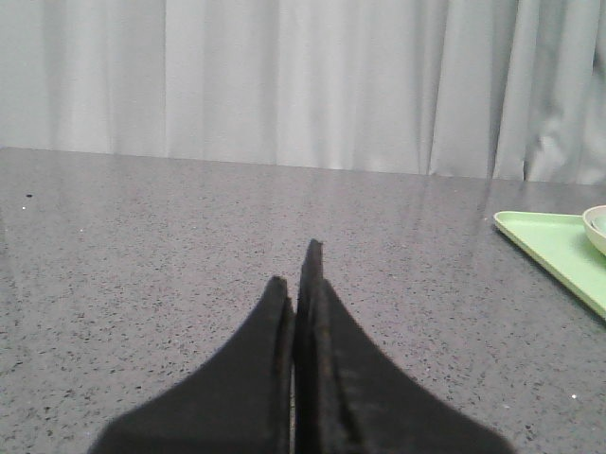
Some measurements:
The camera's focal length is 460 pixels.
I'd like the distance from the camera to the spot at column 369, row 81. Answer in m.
I'd say 0.737 meters.
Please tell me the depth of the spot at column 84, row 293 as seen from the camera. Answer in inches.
Maybe 13.2 inches.
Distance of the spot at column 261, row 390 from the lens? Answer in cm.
Close to 6.5 centimeters.
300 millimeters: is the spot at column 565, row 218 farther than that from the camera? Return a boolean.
True
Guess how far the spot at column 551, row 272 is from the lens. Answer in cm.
Looks like 41.1 centimeters.
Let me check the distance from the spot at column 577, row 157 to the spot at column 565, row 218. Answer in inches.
~11.3 inches
